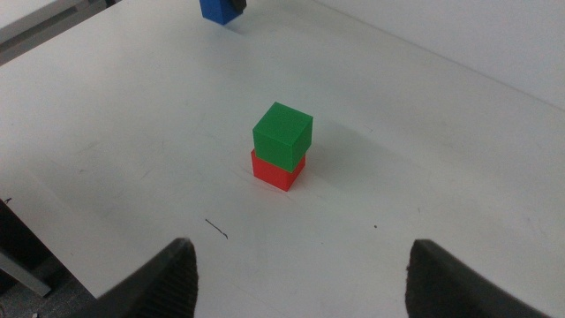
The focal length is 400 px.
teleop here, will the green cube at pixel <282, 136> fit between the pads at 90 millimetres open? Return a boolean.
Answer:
true
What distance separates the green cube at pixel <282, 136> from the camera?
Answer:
Approximately 437 millimetres.
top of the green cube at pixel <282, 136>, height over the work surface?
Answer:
Its top is 97 millimetres up.
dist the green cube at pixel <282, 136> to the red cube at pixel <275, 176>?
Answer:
roughly 74 millimetres
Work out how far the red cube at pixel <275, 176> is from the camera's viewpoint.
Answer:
495 millimetres.
